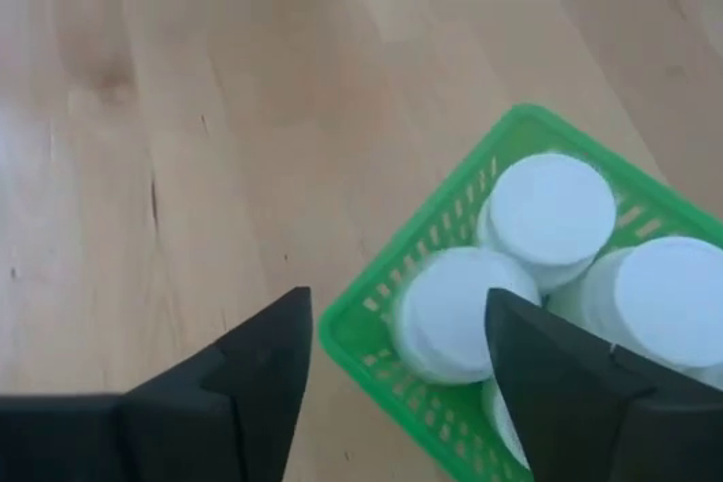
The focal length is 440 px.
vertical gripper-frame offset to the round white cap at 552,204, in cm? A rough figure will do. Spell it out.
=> Two centimetres up.
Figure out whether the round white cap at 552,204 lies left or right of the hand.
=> Right.
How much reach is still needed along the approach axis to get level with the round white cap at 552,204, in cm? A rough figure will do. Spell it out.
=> Three centimetres.
